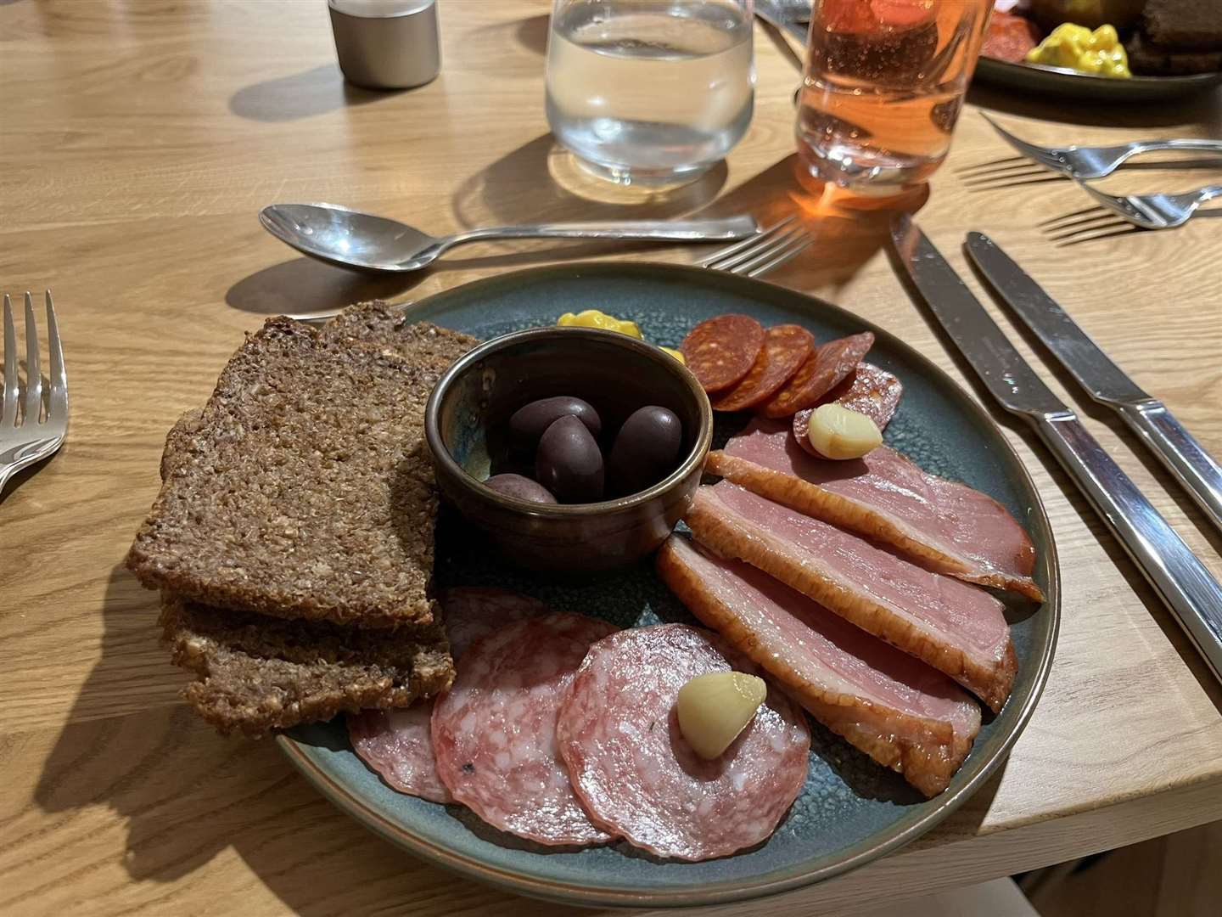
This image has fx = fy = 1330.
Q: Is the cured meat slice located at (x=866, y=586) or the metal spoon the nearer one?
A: cured meat slice
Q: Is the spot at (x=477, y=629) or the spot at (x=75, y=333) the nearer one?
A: spot at (x=477, y=629)
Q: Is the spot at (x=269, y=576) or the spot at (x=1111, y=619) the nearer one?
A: spot at (x=269, y=576)
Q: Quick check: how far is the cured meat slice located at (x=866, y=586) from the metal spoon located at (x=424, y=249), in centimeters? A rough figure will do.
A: 26
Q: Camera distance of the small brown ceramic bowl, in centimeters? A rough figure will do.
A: 45
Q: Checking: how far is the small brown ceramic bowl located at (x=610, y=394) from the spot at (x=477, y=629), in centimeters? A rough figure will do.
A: 9
